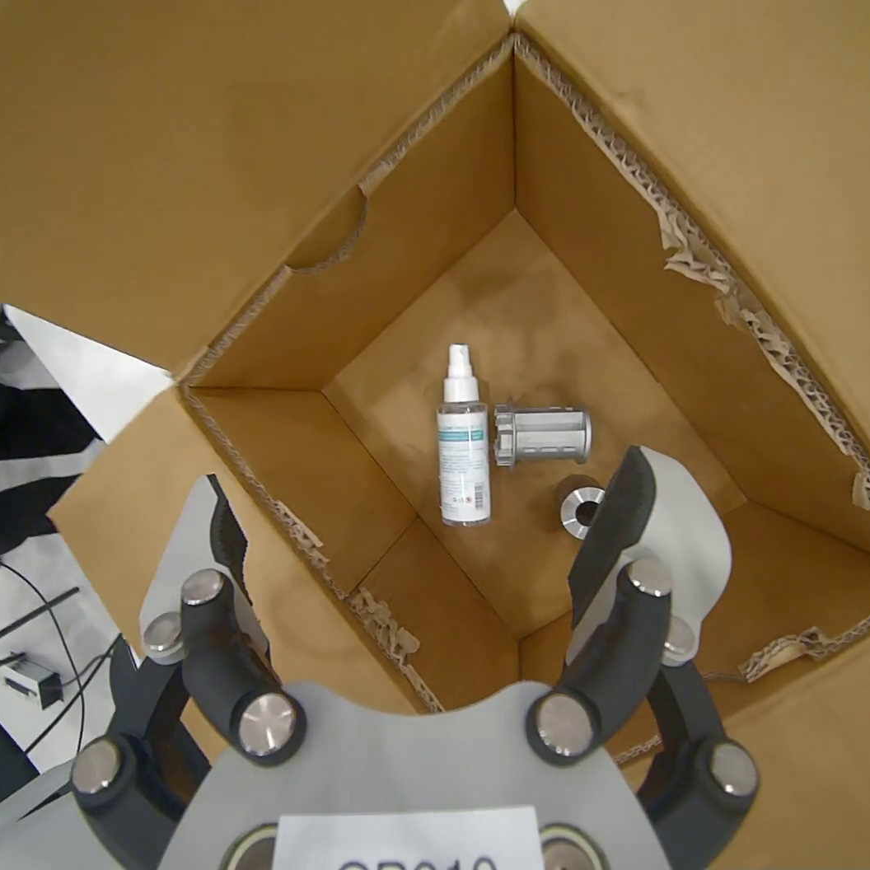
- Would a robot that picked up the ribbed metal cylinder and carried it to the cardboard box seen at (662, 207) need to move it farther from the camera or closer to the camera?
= closer
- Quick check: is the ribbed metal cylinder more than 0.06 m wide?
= no
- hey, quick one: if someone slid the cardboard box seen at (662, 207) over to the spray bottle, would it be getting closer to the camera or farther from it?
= farther
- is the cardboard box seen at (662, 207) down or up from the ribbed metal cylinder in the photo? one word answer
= up
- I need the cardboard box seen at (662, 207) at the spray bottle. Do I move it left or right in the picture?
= left
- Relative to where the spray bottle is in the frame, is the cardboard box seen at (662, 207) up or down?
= up
